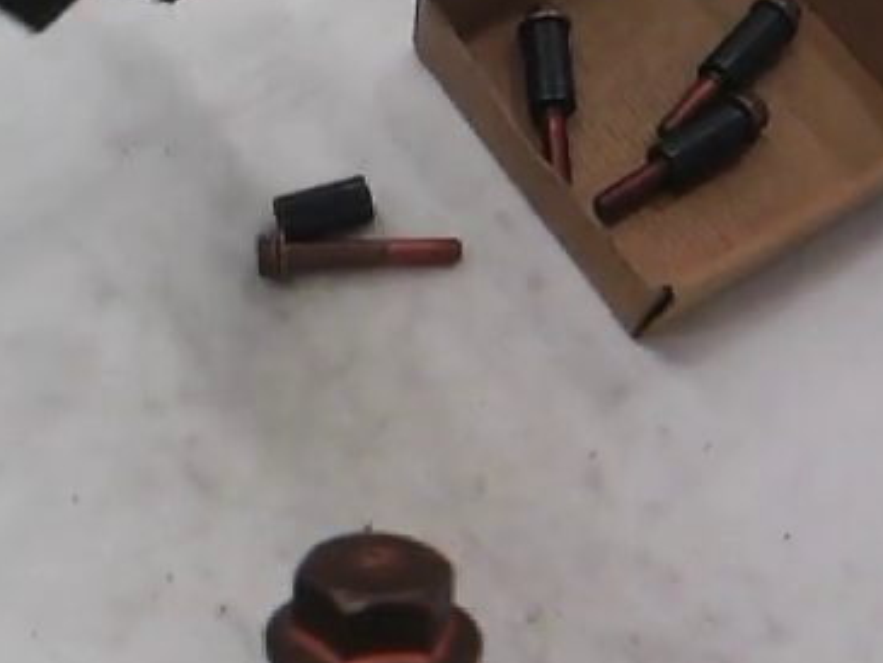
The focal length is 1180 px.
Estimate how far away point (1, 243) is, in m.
0.430
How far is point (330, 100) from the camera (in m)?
0.455
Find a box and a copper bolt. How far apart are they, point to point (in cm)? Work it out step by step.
Box: pixel (881, 88), depth ~ 46.3 cm
Copper bolt: pixel (284, 257), depth ~ 41.6 cm
Difference in the image plane ~ 23.9 cm
Depth difference = 46.3 - 41.6 = 4.7 cm
Total distance = sqrt(difference in the image plane**2 + depth difference**2) = sqrt(23.9**2 + 4.7**2) = 24.4 cm
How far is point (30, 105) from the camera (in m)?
0.449
